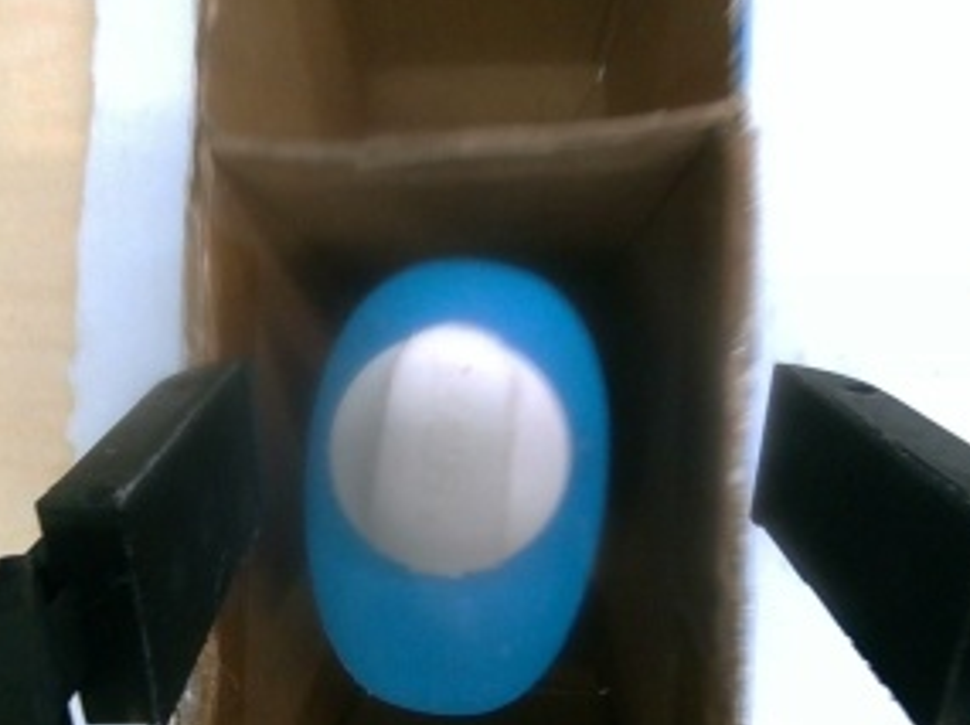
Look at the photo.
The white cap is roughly 3cm across.
